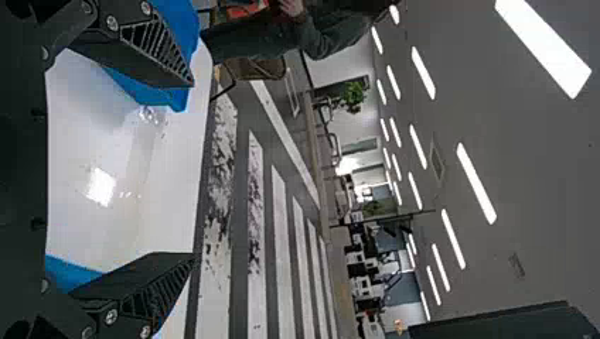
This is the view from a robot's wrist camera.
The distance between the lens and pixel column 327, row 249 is 6.82 m.
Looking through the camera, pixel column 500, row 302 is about 4.54 m away.
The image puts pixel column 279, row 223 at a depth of 3.82 m.
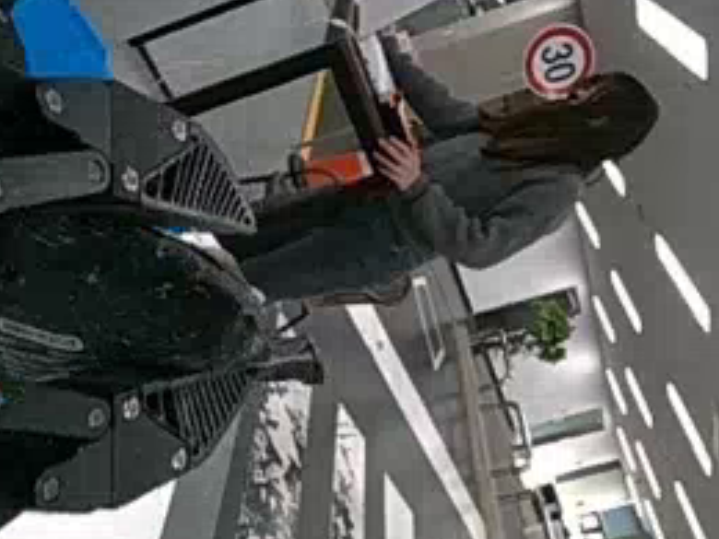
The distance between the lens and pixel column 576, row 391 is 9.16 m.
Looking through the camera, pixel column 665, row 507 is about 8.04 m away.
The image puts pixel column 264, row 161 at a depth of 3.37 m.
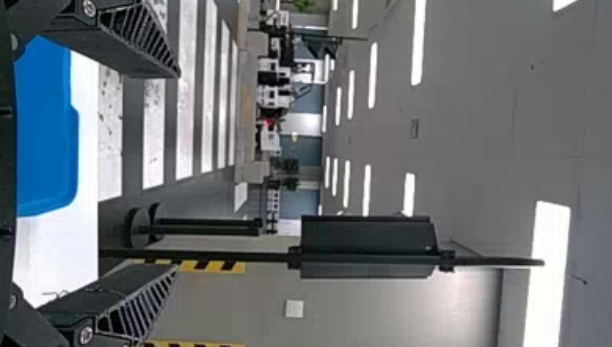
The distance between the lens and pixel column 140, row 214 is 2.43 m.
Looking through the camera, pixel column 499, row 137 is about 2.65 m away.
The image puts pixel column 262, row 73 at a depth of 9.21 m.
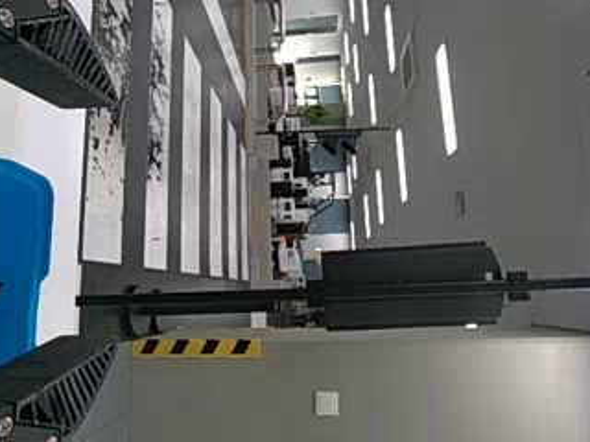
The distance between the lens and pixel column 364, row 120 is 9.30 m.
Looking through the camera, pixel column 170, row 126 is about 3.20 m away.
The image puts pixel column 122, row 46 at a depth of 2.41 m.
